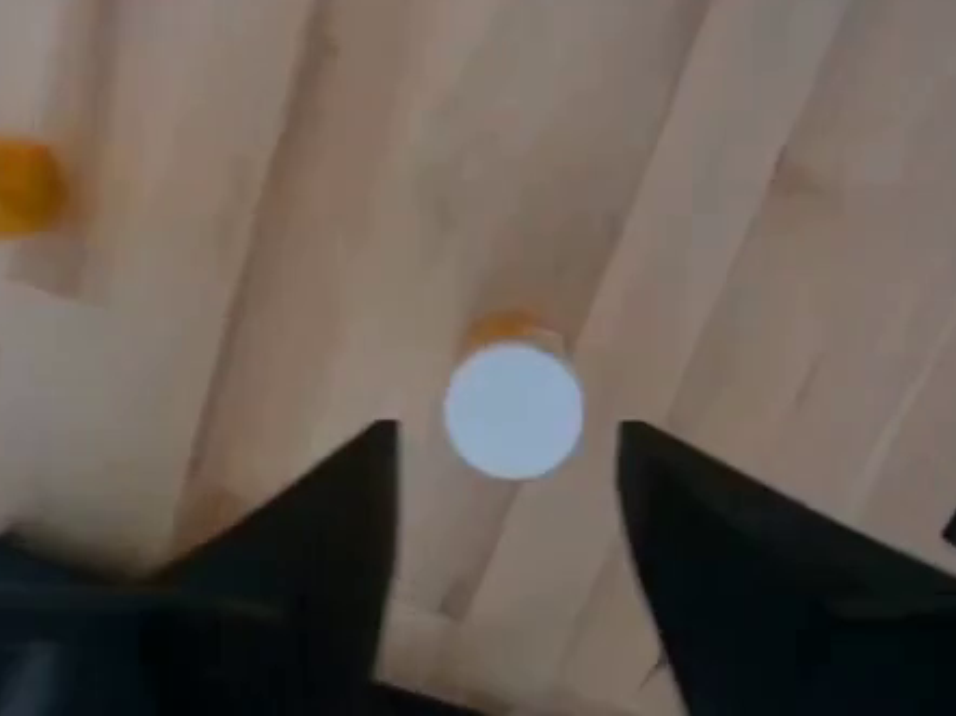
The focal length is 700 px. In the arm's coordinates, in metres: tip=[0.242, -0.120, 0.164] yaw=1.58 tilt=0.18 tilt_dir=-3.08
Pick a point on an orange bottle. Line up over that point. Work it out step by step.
Orange bottle: pixel (513, 401)
Spot straight below the gripper: (489, 327)
Error right in the picture ≈ 0.008 m
Error up in the picture ≈ -0.022 m
Picture right, in the arm's axes = (cos(yaw), sin(yaw)) = (cos(1.58), sin(1.58)) = (-0.009, 1.000)
Picture up, in the arm's axes = (-sin(yaw), cos(yaw)) = (-1.000, -0.009)
Move = error right × picture right + error up × picture up = 0.008 × (-0.009, 1.000) + (-0.022) × (-1.000, -0.009) = (0.022, 0.008) m
New position = tip + move = (0.242, -0.120) + (0.022, 0.008) = (0.264, -0.112) m
Length of the move = √(0.022² + 0.008²) = 0.023 m
Lined up already (within 0.02 m)? 0.023 ≥ 0.02, so no
